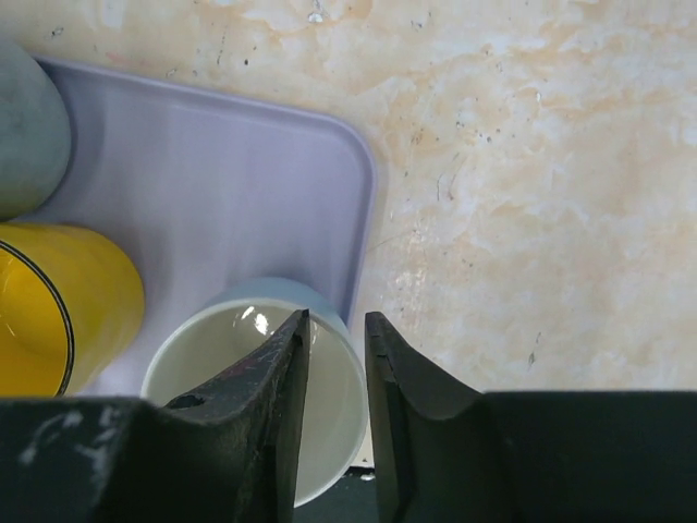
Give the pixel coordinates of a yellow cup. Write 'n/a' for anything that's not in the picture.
<65, 306>
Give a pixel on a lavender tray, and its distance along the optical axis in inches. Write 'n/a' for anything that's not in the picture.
<219, 163>, 9.4 inches
